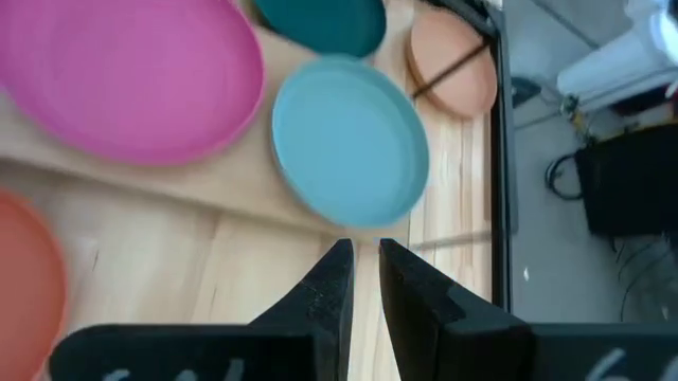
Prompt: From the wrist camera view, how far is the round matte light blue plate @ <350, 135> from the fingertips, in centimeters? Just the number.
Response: 27

